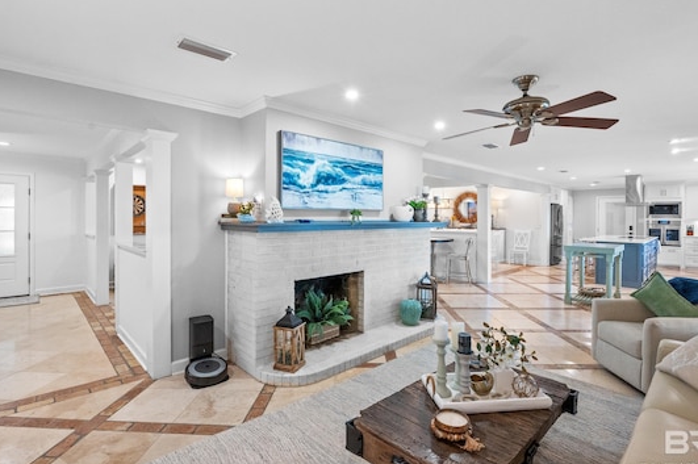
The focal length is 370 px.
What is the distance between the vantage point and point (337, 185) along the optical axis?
3.97 metres

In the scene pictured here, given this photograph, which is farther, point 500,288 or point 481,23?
point 500,288

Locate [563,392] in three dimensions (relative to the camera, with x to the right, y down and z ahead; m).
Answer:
(1.17, 0.87, 2.02)

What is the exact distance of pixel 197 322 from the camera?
10.8 ft

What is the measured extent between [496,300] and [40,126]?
6.73 meters

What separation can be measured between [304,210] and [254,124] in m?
0.98

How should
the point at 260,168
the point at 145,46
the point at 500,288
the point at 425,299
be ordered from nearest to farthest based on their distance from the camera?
the point at 145,46
the point at 260,168
the point at 425,299
the point at 500,288

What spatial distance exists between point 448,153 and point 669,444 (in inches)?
194

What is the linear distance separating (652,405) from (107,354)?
440cm

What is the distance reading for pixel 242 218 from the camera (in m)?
3.38

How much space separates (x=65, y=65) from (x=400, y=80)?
245cm

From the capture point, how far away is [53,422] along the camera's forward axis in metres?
2.53

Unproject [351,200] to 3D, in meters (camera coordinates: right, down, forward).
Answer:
(0.03, -0.36, 4.11)

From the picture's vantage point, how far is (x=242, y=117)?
144 inches

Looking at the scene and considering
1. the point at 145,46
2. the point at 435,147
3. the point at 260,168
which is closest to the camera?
the point at 145,46

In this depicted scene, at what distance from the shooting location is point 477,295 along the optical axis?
256 inches

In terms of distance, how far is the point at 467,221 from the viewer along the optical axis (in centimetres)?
1034

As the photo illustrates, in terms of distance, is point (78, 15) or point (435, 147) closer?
point (78, 15)

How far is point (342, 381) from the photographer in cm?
312

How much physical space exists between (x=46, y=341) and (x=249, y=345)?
2.53 meters

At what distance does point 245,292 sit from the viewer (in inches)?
131

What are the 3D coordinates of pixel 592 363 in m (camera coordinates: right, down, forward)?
(2.31, 1.24, 3.51)

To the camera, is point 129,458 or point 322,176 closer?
point 129,458
